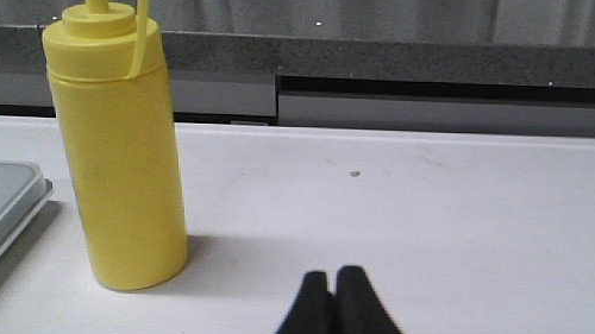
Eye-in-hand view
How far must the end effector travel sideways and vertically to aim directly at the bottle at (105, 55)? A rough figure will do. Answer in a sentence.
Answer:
Centering the claw on the bottle means moving it 12 cm left and 1 cm up.
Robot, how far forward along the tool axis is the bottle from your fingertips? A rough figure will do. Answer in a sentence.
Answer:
In the pointing direction, the distance still to close between the jaws and the bottle is 20 cm.
